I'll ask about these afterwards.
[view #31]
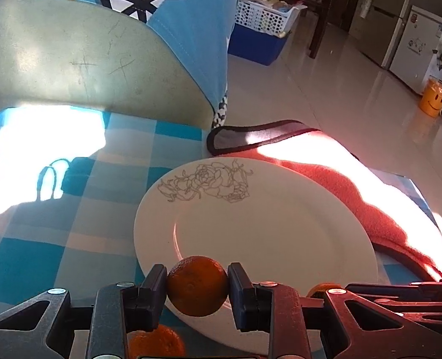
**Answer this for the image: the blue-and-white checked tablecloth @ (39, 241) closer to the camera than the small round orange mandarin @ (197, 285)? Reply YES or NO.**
NO

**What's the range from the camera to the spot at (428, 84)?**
Roughly 188.3 centimetres

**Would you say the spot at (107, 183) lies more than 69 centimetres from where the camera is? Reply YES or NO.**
NO

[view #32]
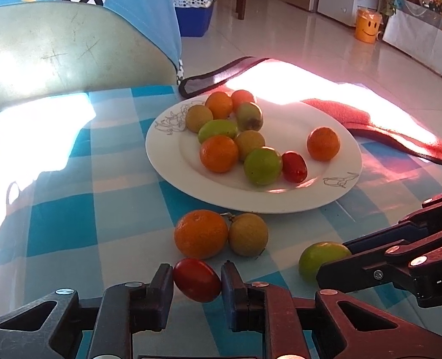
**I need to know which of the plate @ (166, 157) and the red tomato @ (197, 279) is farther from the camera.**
The plate

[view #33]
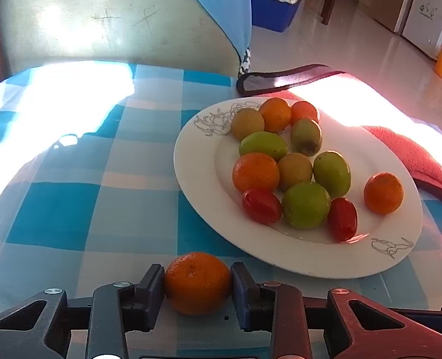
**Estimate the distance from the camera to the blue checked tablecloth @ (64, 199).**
Roughly 19.8 centimetres

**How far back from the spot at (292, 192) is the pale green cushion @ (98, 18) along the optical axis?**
Roughly 12.2 centimetres

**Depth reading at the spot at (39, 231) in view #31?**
Roughly 21.6 centimetres

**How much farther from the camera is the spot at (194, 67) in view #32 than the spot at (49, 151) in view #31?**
103.6 centimetres

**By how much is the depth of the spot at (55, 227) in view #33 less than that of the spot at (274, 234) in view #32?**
4.1 centimetres

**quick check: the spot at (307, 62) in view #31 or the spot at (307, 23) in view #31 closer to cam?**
The spot at (307, 62) in view #31

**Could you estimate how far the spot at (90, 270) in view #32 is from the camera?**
Roughly 18.8 centimetres

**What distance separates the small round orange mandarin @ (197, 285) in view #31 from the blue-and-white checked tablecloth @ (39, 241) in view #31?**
Roughly 15.1 centimetres

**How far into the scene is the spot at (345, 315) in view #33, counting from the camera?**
Roughly 7.8 centimetres

